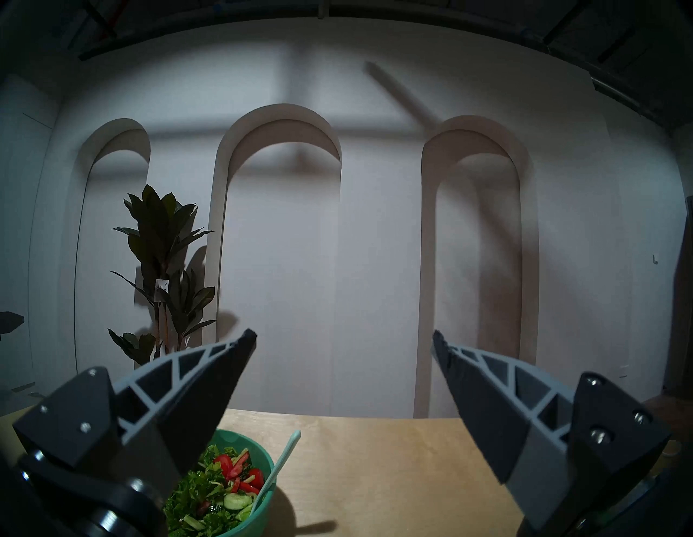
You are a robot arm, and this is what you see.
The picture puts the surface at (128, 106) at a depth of 1.6 metres.
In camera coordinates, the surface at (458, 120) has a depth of 1.7 metres.
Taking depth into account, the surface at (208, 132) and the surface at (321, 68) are 0.9 metres apart.
